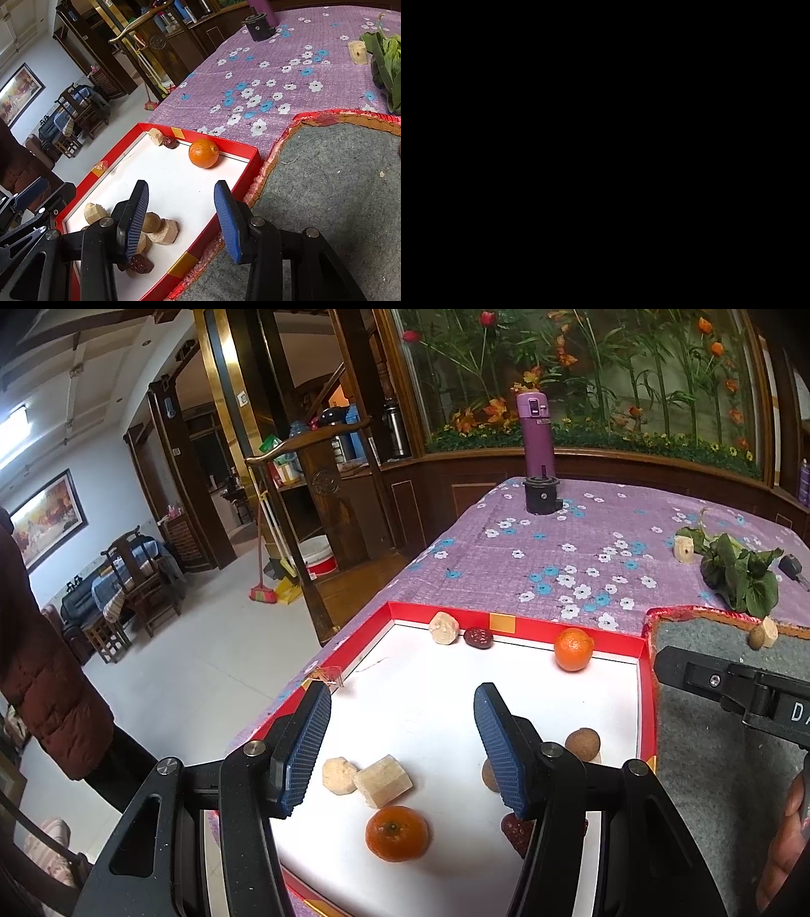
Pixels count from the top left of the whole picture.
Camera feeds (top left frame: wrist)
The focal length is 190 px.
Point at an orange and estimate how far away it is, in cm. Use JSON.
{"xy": [204, 153], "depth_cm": 21.1}
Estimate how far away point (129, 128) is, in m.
2.546
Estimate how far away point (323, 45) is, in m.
0.252
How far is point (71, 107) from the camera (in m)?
2.949
